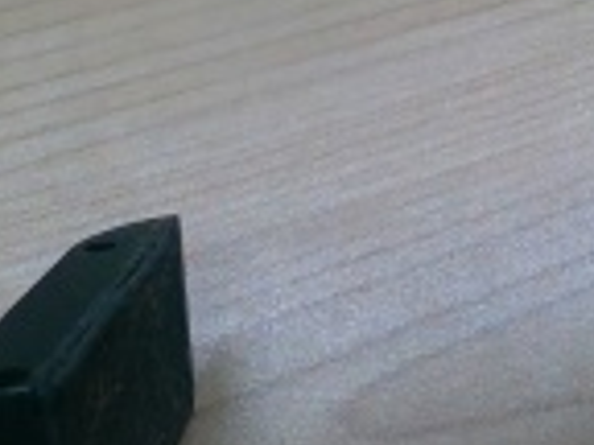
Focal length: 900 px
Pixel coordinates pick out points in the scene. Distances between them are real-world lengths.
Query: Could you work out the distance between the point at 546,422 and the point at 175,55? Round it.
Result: 7cm
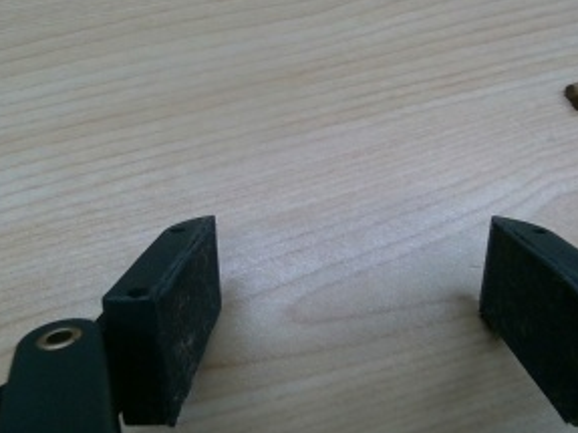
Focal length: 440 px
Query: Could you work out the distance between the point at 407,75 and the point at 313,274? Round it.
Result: 8cm
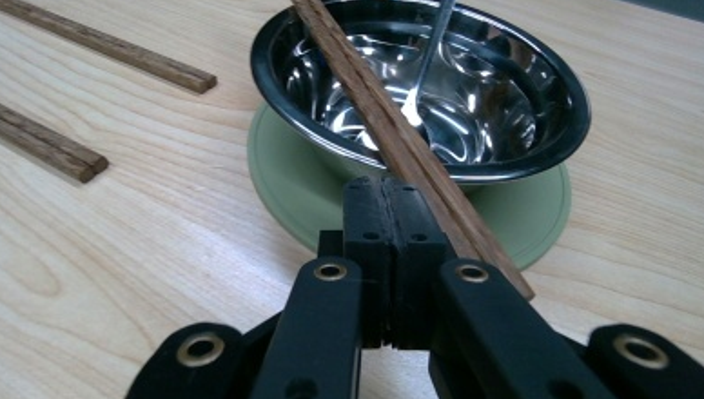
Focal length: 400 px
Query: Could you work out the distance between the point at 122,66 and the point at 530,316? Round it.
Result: 25cm
